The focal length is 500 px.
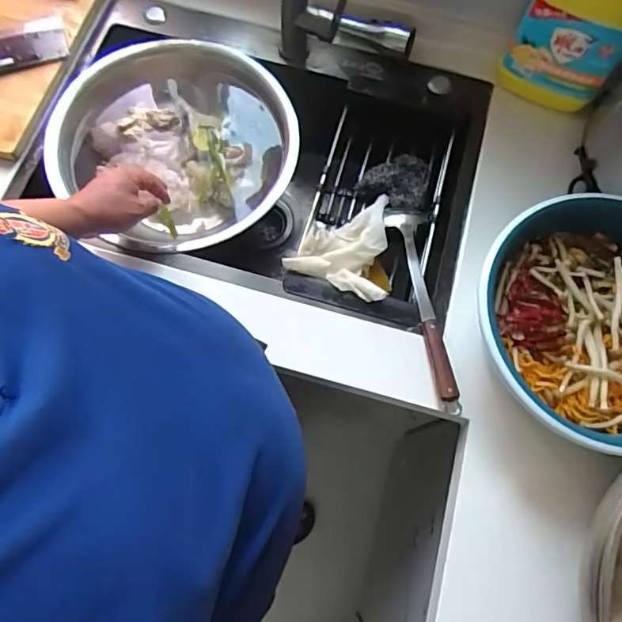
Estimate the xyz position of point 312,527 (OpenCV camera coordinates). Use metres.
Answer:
(0.005, 0.575, 1.338)

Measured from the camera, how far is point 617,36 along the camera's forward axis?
0.662m

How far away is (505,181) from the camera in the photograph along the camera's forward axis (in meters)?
0.876

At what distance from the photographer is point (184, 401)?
1.026ft

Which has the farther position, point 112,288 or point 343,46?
point 343,46

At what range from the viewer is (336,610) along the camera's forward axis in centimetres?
123.9

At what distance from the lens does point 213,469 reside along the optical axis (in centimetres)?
29.9

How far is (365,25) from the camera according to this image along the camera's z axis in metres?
0.818

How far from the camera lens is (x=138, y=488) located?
0.809 feet

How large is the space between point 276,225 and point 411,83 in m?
0.350

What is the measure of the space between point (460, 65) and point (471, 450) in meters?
0.654

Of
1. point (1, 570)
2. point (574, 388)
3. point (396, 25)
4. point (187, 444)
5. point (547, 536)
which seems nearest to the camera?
point (1, 570)

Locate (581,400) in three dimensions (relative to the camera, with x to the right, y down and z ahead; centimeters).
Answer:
(31.9, 10.5, 59.4)

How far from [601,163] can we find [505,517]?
54.5 centimetres

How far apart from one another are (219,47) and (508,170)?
52.6cm

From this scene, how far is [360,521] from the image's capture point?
127.9 centimetres

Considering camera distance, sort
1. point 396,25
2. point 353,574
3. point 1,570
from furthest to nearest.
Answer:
point 353,574 > point 396,25 > point 1,570

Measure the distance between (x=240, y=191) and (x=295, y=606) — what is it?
1.067 m

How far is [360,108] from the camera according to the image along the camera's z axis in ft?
2.789

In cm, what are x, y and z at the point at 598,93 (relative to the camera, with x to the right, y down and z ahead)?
(42.5, -32.1, 74.4)

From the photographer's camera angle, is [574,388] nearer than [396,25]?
Yes

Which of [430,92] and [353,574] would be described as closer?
[430,92]

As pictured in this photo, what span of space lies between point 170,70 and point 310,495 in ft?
3.519
